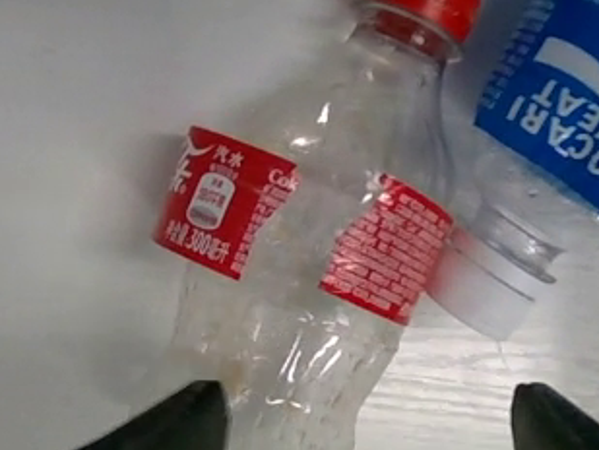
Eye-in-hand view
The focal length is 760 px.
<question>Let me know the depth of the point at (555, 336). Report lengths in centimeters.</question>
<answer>Looks like 24.8 centimeters.</answer>
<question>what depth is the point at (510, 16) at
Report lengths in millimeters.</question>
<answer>Estimated at 223 millimeters.</answer>
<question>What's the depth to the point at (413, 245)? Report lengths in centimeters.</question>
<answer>The camera is 18.3 centimeters from the point at (413, 245).</answer>
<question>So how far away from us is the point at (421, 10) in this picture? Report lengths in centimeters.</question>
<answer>The depth is 19.4 centimeters.</answer>
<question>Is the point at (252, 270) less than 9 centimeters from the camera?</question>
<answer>No.</answer>
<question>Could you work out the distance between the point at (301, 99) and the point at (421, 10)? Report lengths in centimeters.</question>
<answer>I'd say 4.2 centimeters.</answer>
